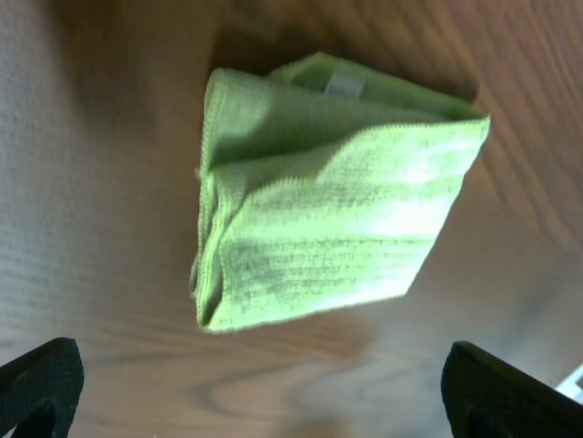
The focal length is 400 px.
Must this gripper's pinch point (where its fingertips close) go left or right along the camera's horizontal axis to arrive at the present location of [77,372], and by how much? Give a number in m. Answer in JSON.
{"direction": "left", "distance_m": 0.043}

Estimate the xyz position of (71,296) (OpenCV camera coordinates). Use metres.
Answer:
(-0.107, 0.037, 0.182)

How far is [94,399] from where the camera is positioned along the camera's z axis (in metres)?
0.229

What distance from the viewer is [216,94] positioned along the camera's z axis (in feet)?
0.470

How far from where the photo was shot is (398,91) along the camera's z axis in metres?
0.202

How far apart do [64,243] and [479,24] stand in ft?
0.764

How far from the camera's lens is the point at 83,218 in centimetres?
16.3

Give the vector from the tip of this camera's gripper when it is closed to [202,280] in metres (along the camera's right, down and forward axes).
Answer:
(-0.033, -0.005, 0.090)

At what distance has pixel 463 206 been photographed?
30.8 centimetres

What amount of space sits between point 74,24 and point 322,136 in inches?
3.97

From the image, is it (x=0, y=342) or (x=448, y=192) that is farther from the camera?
(x=448, y=192)

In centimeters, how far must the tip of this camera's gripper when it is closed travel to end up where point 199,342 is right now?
16.7

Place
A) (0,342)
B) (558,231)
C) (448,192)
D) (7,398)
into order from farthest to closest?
(558,231) → (448,192) → (0,342) → (7,398)

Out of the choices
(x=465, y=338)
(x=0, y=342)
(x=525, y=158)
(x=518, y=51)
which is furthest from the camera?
(x=465, y=338)

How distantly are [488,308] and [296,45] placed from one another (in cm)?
39.9

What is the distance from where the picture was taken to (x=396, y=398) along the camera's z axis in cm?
48.0

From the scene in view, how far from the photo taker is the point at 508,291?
1.492 feet

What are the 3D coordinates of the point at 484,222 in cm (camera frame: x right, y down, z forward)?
(15.7, 0.2, 33.7)

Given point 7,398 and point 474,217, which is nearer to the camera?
point 7,398

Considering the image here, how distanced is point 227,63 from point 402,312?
0.275m

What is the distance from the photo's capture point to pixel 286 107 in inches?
6.23

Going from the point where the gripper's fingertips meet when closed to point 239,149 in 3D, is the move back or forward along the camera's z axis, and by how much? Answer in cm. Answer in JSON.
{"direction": "forward", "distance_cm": 6.4}

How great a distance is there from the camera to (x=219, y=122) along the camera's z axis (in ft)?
0.490

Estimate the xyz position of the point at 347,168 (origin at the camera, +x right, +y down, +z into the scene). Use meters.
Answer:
(0.023, -0.021, 0.166)

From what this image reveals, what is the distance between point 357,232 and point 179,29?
0.399 ft

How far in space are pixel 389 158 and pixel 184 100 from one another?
3.56 inches

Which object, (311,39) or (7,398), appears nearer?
(7,398)
